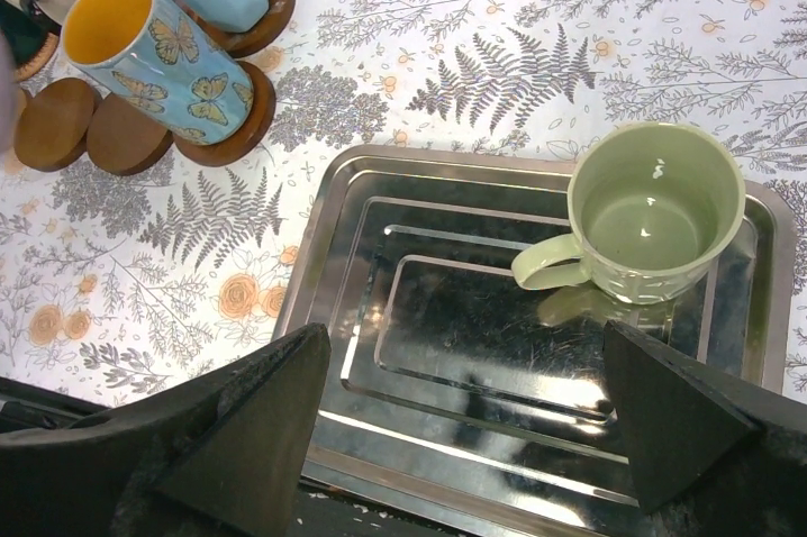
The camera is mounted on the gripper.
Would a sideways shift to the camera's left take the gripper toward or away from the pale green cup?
away from
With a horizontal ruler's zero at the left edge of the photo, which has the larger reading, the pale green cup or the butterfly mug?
the pale green cup
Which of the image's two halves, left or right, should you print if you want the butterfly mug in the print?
left
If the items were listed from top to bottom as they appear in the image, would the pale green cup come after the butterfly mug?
yes
